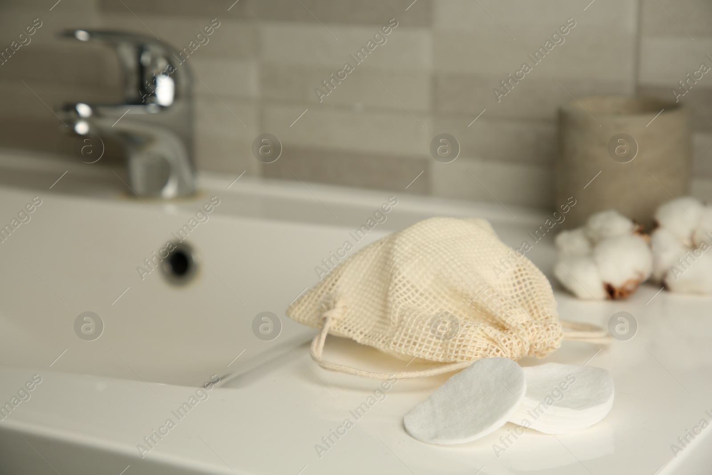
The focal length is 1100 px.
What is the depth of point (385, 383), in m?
0.528
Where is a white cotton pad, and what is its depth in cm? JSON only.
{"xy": [470, 403], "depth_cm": 49.1}
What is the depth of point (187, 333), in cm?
72.8
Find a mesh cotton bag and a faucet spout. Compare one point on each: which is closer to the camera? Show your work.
Mesh cotton bag: pixel (436, 299), depth ~ 54.4 cm
Faucet spout: pixel (144, 114), depth ~ 76.3 cm
Depths: 54.4 < 76.3
Answer: mesh cotton bag
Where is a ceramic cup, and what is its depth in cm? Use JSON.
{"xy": [622, 156], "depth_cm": 63.9}
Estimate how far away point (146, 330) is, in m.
0.743
